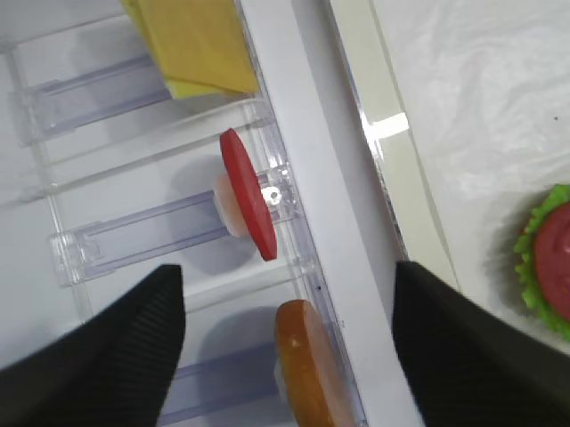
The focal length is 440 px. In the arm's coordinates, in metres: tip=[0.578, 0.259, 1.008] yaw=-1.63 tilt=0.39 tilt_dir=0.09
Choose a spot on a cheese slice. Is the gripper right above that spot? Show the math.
Cheese slice: at (195, 45)
Spot straight below the gripper: (301, 234)
Error right in the image ≈ -0.060 m
Error up in the image ≈ 0.116 m
Image right, in the arm's axes = (cos(yaw), sin(yaw)) = (cos(-1.63), sin(-1.63)) = (-0.059, -0.998)
Image up, in the arm's axes = (-sin(yaw), cos(yaw)) = (0.998, -0.059)
Move = error right × image right + error up × image up = -0.060 × (-0.059, -0.998) + 0.116 × (0.998, -0.059) = (0.119, 0.053) m
Target = tip + move = (0.578, 0.259) + (0.119, 0.053) = (0.697, 0.312) m
Length of the move = √(0.119² + 0.053²) = 0.130 m
Lined up (within 0.02 m)? 0.130 ≥ 0.02, so no
